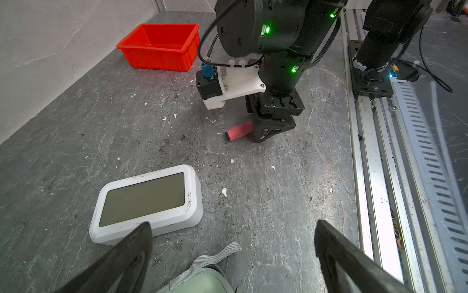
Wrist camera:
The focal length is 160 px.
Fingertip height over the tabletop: 155 millimetres
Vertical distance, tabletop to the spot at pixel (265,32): 190 millimetres
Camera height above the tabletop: 261 millimetres
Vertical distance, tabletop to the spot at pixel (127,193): 47 millimetres
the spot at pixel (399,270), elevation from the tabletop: 0 millimetres
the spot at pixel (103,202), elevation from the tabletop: 48 millimetres
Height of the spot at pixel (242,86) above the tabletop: 114 millimetres
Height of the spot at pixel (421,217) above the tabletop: 0 millimetres
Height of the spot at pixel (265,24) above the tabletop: 195 millimetres
